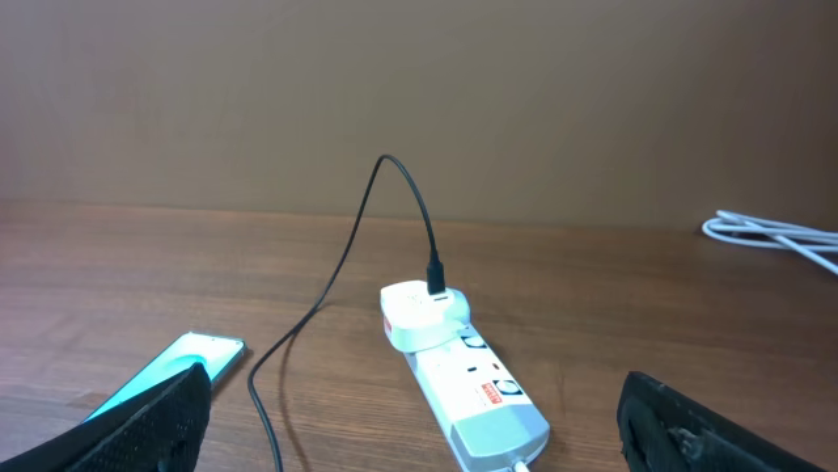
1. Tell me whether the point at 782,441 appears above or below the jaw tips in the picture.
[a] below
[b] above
a
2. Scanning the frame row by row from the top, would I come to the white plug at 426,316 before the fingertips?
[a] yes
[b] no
a
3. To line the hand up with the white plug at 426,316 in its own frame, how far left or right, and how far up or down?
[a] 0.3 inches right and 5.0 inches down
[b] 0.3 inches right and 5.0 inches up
a
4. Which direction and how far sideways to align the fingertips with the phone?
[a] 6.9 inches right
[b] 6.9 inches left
b
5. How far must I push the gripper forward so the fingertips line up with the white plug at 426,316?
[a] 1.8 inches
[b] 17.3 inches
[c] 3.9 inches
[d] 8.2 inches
d
